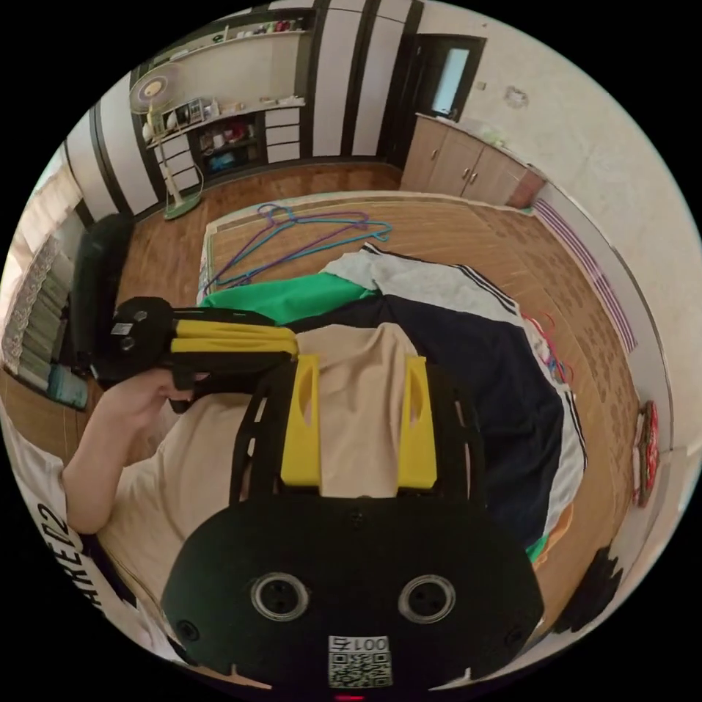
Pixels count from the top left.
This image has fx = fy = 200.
Less than 19 centimetres from the camera: is that where point 290,276 is? Return a boolean.
False

Say the depth of point 501,229. [centimeters]
69.2

How far back is point 512,223 relative to point 409,326, as seen by the camera, in centimeters?
50.4

What is the distance between the camera and point 363,180, in centimeters?
174.6

Range to point 520,334, in centimeters?
33.0

Find out if point 502,430 is farther than 10 centimetres from the camera
Return a boolean.
True

What distance separates point 512,223 from point 501,229, in centimeters?
24.9

